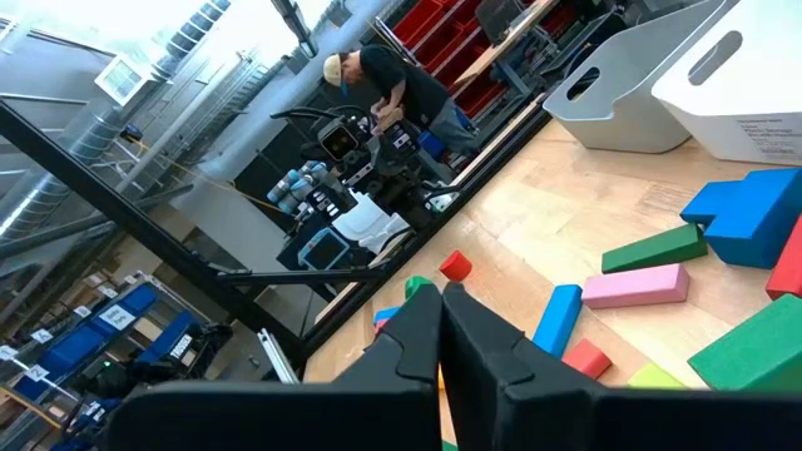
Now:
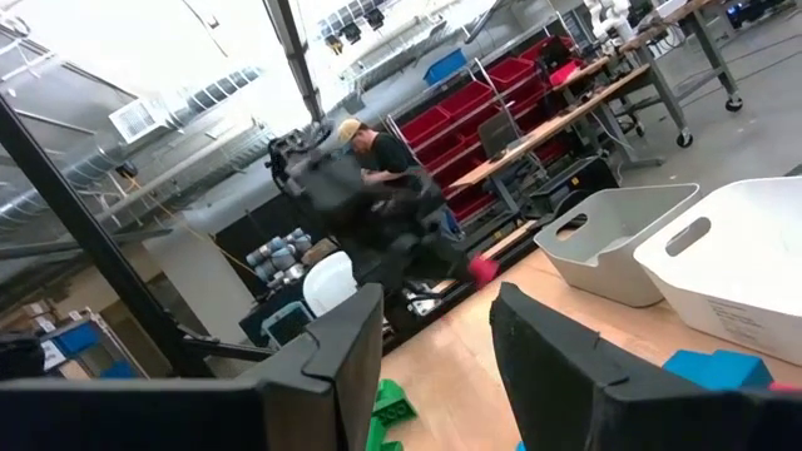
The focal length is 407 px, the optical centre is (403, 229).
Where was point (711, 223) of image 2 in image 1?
[742, 37]
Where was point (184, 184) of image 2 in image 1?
[190, 137]
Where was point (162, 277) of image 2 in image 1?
[197, 232]
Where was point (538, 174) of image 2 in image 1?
[547, 50]
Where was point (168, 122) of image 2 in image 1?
[154, 74]
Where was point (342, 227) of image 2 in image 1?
moved
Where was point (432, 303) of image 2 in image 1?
[450, 197]
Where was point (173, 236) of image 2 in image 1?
[195, 190]
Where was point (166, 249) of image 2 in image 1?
[193, 204]
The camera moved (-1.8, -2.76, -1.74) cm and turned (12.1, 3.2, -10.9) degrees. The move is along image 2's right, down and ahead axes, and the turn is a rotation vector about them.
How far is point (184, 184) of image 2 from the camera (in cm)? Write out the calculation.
In image 1: (190, 137)
Lens distortion: small
Without the rotation = (190, 137) rotated by (-12.1, -3.2, 10.9) degrees = (182, 182)
Disparity in x = 182 - 184 = -2 px, too small to triangulate
Depth: about 433.2 cm
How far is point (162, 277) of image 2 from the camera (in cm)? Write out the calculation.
In image 1: (197, 232)
Lens distortion: small
Without the rotation = (197, 232) rotated by (-12.1, -3.2, 10.9) degrees = (159, 277)
Disparity in x = 159 - 162 = -3 px, too small to triangulate
Depth: about 452.3 cm
